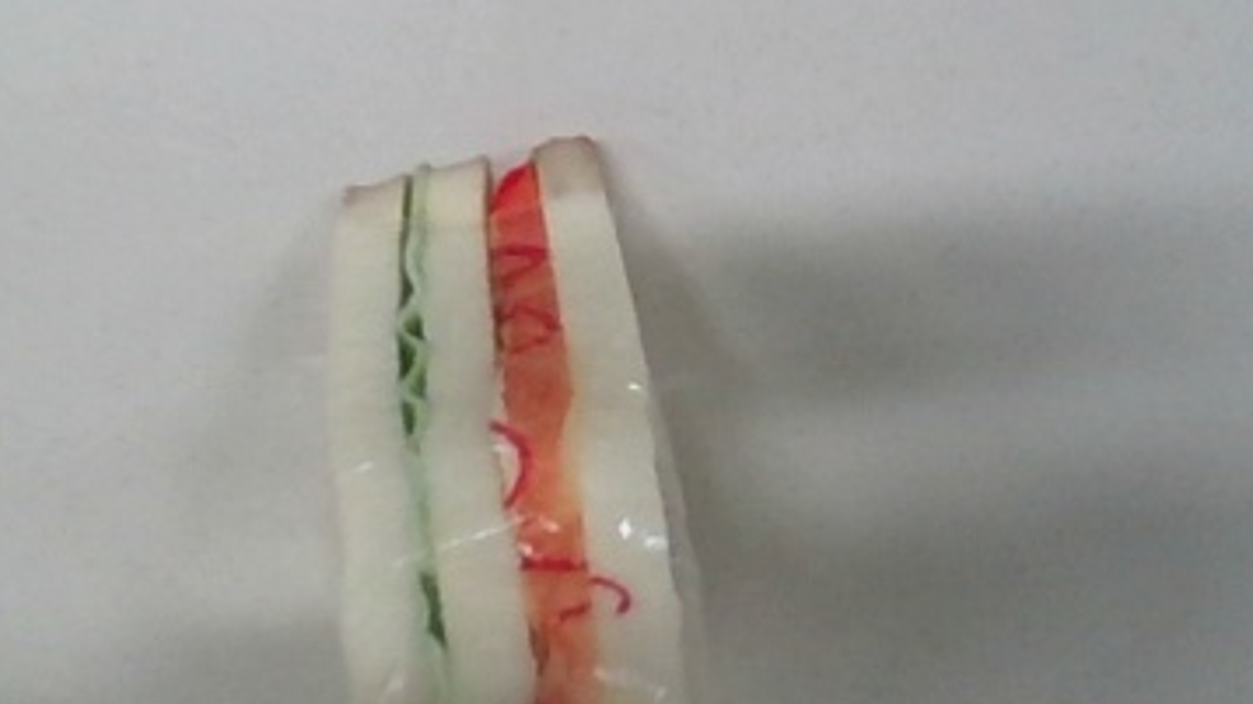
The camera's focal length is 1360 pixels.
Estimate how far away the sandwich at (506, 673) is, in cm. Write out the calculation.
Actual size ≈ 4.8 cm
Opposite edges: (347, 685), (689, 661)
Size in the image = √((689 − 347)² + (685 − 661)²) = 343 px
Depth = focal length × actual size / size in the image = 1360 × 4.8 / 343 = 19.0 cm
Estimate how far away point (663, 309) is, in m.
0.249
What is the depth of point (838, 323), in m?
0.250
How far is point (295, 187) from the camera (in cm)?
24.4
